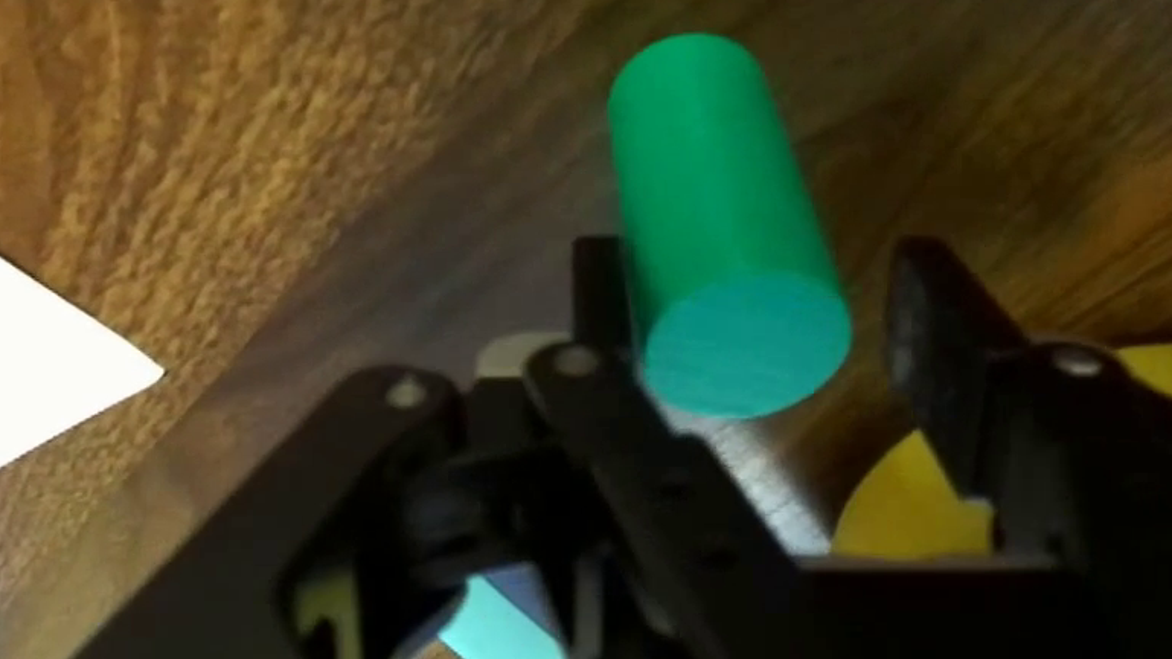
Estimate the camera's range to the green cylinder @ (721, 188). 15.2 cm.
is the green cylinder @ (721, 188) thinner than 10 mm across No.
